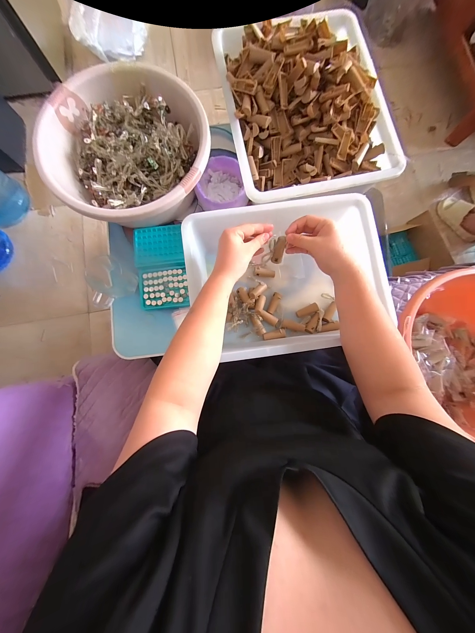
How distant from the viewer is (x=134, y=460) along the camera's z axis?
22.3 centimetres

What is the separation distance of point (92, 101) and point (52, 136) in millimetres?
115

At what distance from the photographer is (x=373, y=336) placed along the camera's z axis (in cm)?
32.3

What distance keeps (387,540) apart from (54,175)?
2.269ft

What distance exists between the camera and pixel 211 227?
425 millimetres

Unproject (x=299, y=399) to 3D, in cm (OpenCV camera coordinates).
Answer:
(11.3, 15.0, 37.2)

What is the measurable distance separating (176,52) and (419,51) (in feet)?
4.82

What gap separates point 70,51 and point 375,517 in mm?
2239

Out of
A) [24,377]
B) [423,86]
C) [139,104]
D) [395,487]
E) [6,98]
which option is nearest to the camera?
[395,487]

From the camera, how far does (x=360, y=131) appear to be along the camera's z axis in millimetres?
424

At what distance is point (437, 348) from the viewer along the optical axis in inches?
19.34

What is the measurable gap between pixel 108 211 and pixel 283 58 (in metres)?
0.43

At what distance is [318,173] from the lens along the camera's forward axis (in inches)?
17.38

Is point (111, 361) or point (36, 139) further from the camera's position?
point (111, 361)

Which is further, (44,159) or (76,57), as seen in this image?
(76,57)

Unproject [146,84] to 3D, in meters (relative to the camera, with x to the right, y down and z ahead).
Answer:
(-0.190, -0.488, 0.432)

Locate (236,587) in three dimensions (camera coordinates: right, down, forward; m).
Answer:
(-0.001, 0.188, 0.143)

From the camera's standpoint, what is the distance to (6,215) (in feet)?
3.31

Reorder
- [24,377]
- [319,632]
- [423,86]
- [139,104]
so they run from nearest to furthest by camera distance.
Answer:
[319,632], [139,104], [24,377], [423,86]

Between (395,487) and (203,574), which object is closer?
(203,574)

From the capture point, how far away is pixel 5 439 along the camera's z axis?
0.39 metres

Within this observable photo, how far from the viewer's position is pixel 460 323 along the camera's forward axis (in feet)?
1.80

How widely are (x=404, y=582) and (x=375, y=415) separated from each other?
8.31 inches
